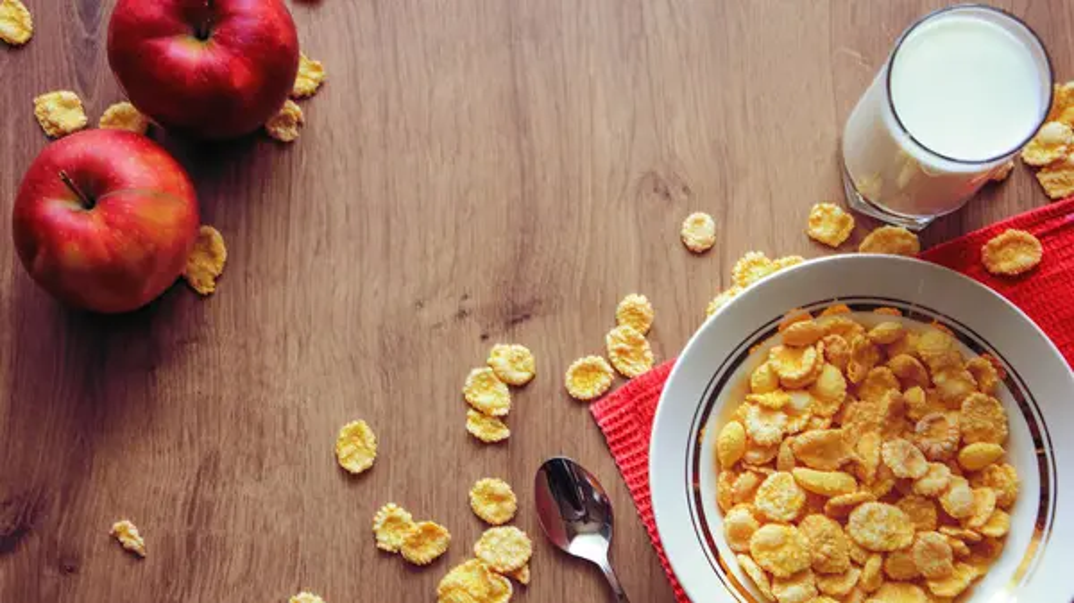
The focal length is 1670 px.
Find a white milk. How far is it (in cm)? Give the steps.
Position in the image: (946, 111)
Edges: (867, 199), (1022, 25)
Apparent size = sqrt((1022 - 867)^2 + (199 - 25)^2) = 233 px
Actual size: about 9.3 cm
Distance from the camera = focal length * actual size / apparent size = 1670 * 9.3 / 233 = 66.7 cm
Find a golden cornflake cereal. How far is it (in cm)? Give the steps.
Position in the image: (206, 260)
Edges: (199, 292), (212, 228)
Apparent size = sqrt((212 - 199)^2 + (292 - 228)^2) = 65 px
Actual size: about 2.8 cm
Distance from the camera = focal length * actual size / apparent size = 1670 * 2.8 / 65 = 71.9 cm
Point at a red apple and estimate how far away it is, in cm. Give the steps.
Position in the image: (104, 220)
Edges: (13, 220), (197, 220)
Apparent size = 197 - 13 = 184 px
Actual size: about 7.6 cm
Distance from the camera = focal length * actual size / apparent size = 1670 * 7.6 / 184 = 69.0 cm
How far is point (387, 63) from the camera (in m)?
0.734
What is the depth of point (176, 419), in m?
0.721
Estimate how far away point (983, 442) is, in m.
0.687
